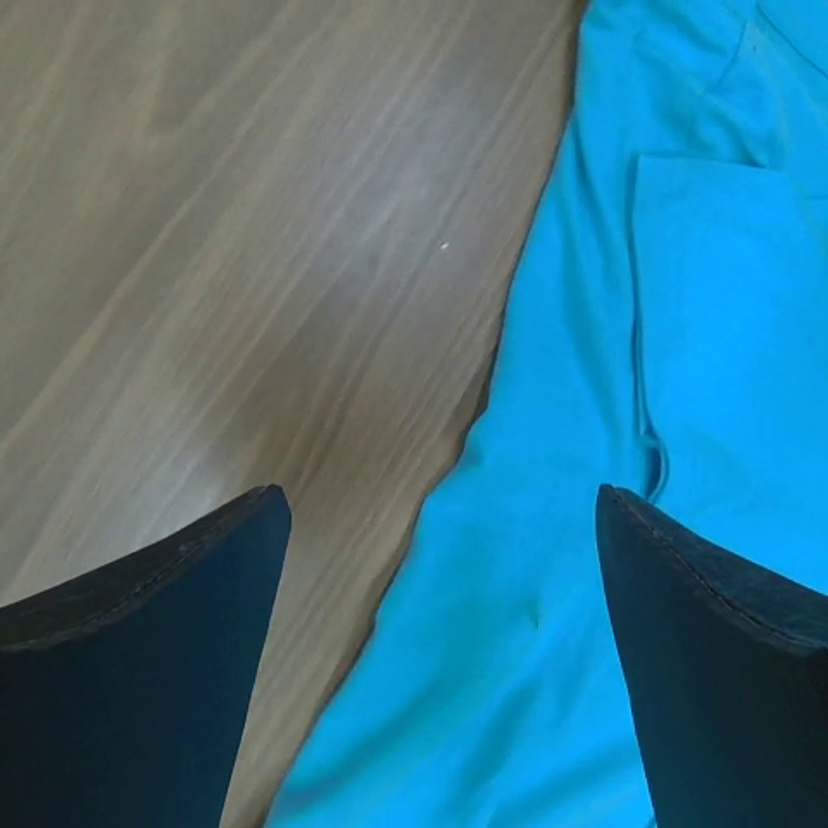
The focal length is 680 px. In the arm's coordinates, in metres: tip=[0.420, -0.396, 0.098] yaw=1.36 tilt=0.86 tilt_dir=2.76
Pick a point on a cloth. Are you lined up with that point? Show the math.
Cloth: at (759, 326)
Where the gripper would land if lowered vertically: (405, 461)
Gap right in the image ≈ 0.125 m
Gap up in the image ≈ 0.045 m
Image right, in the arm's axes = (cos(yaw), sin(yaw)) = (cos(1.36), sin(1.36)) = (0.209, 0.978)
Image up, in the arm's axes = (-sin(yaw), cos(yaw)) = (-0.978, 0.209)
Move = gap right × image right + gap up × image up = 0.125 × (0.209, 0.978) + 0.045 × (-0.978, 0.209) = (-0.018, 0.132) m
Target = tip + move = (0.420, -0.396) + (-0.018, 0.132) = (0.402, -0.264) m
Length of the move = √((-0.018)² + 0.132²) = 0.133 m
Lined up (within 0.02 m)? 0.133 ≥ 0.02, so no
